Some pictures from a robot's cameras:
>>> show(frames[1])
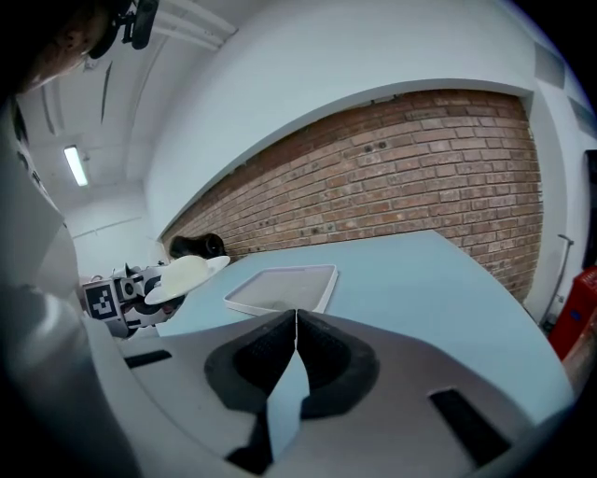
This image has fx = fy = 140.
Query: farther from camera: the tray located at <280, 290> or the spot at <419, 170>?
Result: The spot at <419, 170>, by depth.
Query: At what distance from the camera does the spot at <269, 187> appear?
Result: 910 mm, roughly.
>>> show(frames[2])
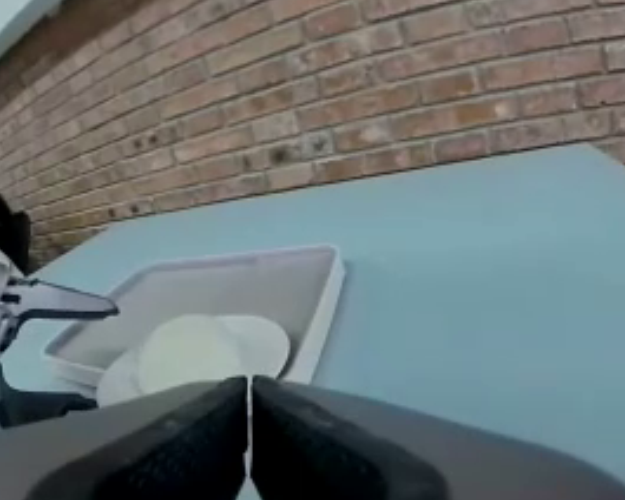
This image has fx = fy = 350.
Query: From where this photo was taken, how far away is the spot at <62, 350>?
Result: Around 364 mm.
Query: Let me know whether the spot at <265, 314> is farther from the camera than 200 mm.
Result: yes
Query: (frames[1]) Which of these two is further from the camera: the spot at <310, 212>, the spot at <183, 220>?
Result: The spot at <183, 220> is the farther one.
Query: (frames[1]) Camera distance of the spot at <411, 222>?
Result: Maybe 580 mm.
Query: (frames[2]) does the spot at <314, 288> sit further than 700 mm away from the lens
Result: no
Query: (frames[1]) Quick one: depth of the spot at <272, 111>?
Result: The camera is 611 mm from the spot at <272, 111>.
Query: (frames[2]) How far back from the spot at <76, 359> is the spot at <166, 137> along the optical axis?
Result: It's 495 mm deeper.
